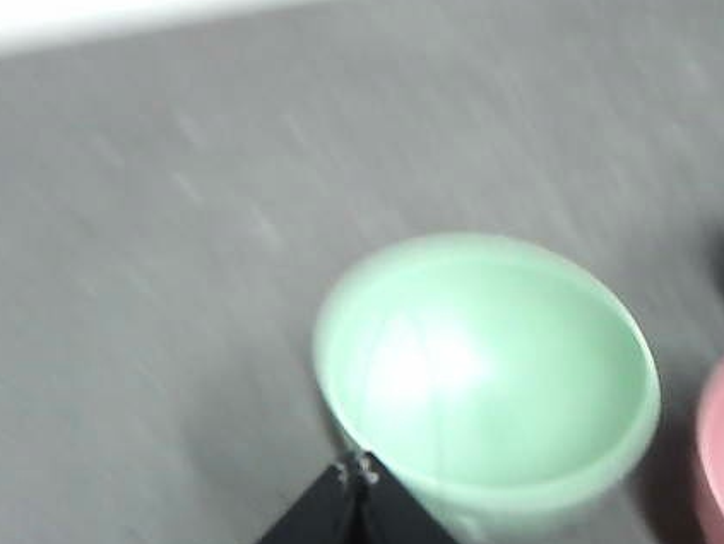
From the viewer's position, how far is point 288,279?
0.519m

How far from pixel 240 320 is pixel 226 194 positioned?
140mm

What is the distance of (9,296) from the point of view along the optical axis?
512 mm

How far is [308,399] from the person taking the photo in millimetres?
441

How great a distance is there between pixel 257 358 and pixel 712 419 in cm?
25.0

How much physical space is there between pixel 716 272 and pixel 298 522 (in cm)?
47.7

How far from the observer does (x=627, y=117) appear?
66.0cm

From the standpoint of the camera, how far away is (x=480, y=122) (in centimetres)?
66.1

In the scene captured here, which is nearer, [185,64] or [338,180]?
[338,180]

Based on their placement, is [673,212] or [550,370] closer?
[550,370]

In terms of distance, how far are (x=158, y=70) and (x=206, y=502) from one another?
47.6cm

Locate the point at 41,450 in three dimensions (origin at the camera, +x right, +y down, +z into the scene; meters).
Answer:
(-0.173, 0.097, 0.416)

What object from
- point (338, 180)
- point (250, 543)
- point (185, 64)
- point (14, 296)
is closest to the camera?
point (250, 543)

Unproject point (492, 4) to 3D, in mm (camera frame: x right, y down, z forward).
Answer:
(133, -274, 821)

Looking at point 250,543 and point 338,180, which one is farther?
point 338,180

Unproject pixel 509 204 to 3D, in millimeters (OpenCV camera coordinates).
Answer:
(108, -49, 575)

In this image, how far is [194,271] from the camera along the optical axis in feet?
1.733

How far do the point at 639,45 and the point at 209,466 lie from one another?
1.892 feet

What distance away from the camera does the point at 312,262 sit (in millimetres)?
532

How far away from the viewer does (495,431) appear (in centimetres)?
40.9

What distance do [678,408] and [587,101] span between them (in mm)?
332

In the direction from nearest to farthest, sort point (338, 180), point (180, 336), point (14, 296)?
point (180, 336) → point (14, 296) → point (338, 180)

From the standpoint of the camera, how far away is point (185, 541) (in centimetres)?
37.3
